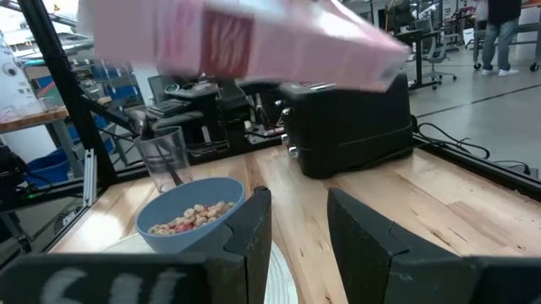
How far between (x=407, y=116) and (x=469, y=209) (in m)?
0.20

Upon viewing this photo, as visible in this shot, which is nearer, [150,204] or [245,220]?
[245,220]

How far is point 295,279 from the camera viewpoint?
1.021 ft

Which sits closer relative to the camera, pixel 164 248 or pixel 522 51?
pixel 164 248

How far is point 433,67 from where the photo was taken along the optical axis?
13.012 feet

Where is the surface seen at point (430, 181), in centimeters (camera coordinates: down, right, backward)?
(4.6, 24.1, -43.3)

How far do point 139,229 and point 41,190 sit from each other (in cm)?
65.6

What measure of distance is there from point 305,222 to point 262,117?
1.498ft

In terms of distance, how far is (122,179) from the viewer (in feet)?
2.45

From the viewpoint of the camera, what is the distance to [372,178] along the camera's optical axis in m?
0.48

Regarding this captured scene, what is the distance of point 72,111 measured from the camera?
695 mm

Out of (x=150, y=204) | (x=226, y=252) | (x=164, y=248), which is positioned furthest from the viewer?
(x=150, y=204)

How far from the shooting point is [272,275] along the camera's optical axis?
318 mm

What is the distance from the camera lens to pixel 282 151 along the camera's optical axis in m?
0.69

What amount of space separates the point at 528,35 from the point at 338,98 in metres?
4.58

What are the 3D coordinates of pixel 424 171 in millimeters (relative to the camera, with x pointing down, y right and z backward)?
(31, 250, -467)

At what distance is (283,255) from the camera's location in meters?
0.35

